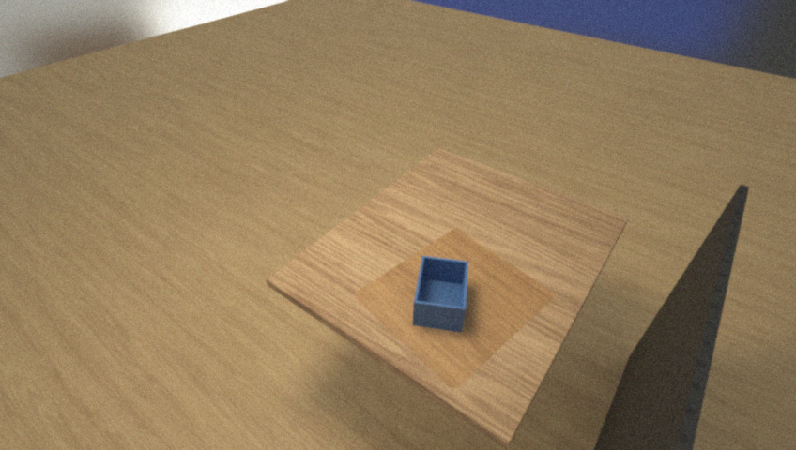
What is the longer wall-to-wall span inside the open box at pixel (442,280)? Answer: 14.5 centimeters
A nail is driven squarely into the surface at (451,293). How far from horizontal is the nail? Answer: 90°
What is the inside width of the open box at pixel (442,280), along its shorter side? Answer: 10.8 centimeters
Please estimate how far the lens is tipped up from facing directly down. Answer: 49°
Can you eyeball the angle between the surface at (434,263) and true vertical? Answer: 1°
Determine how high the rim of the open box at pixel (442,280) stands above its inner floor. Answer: 8.3 centimeters
